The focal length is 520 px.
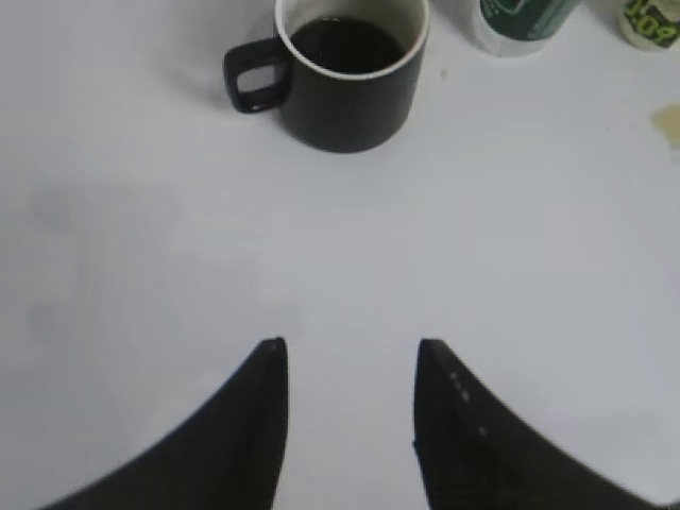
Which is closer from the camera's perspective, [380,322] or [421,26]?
[421,26]

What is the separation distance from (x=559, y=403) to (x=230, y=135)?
0.833 ft

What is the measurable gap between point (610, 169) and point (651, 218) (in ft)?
0.129

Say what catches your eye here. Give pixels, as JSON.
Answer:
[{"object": "black cup", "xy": [351, 74]}]

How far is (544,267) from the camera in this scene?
0.320 meters

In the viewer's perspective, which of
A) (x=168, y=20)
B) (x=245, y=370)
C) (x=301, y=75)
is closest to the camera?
(x=245, y=370)

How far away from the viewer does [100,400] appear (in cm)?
29.0

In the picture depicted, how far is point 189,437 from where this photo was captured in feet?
0.252

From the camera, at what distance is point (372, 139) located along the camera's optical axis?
0.322m

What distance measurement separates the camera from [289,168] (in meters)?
0.329

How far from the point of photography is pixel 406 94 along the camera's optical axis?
29.6 cm

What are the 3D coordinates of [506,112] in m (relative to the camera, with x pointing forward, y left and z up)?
(0.346, -0.109, 0.082)

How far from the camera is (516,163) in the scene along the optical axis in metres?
0.337

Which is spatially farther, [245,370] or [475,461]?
[245,370]

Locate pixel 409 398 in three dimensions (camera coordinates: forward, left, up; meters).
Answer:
(0.297, -0.039, -0.092)

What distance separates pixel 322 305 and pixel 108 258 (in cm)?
12.9

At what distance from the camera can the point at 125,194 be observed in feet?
1.049

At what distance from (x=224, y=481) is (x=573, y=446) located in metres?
0.285
